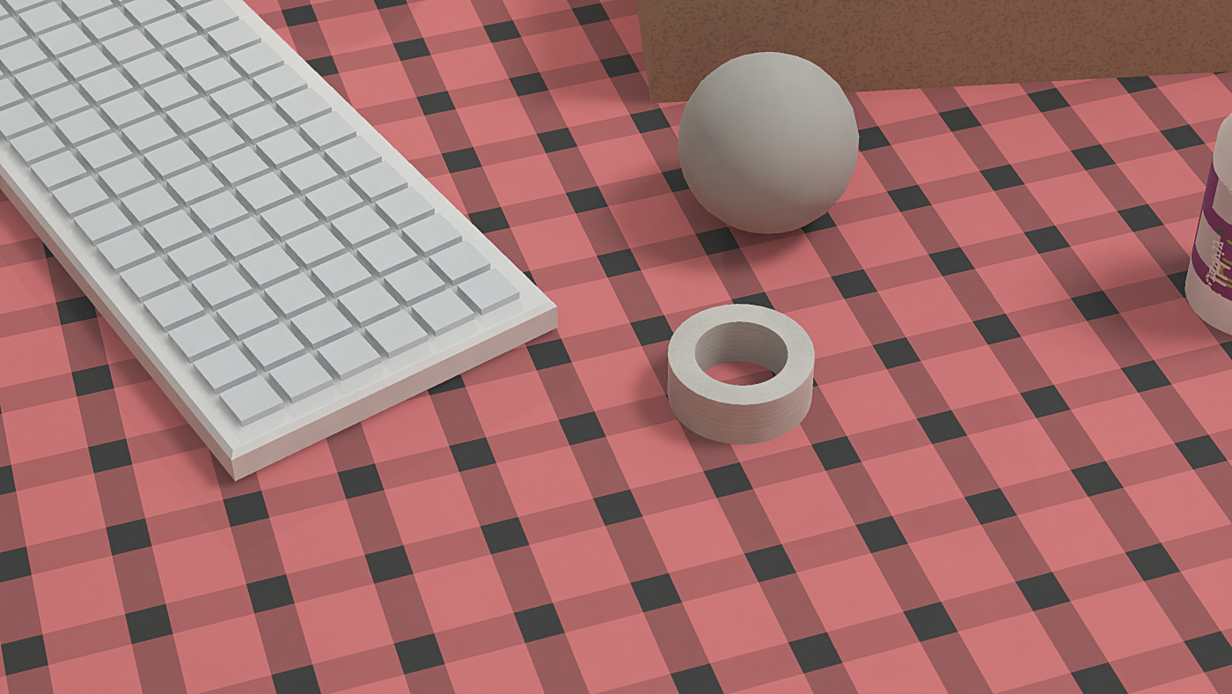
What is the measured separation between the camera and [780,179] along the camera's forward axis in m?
0.81

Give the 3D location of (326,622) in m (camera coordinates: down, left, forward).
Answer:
(0.087, 0.091, 0.712)

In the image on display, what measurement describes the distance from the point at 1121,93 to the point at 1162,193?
0.208 ft

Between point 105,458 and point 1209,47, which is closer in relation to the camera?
point 105,458

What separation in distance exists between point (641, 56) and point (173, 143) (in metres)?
0.20

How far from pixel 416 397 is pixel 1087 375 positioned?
23.4cm

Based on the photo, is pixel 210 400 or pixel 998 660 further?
pixel 210 400

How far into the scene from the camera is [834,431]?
0.77m

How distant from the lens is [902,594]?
71.8 centimetres

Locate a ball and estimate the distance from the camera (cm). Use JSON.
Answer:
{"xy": [767, 143], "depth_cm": 80.1}

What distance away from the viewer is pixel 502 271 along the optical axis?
2.665ft

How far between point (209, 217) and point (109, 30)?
0.431ft

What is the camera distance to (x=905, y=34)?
2.934ft

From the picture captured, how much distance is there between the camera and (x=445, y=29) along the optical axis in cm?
94.6

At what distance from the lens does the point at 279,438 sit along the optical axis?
755mm

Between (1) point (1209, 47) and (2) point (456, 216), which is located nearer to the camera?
(2) point (456, 216)

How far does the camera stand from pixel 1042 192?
2.836 feet

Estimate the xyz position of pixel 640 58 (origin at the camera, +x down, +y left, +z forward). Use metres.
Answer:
(-0.119, -0.010, 0.930)
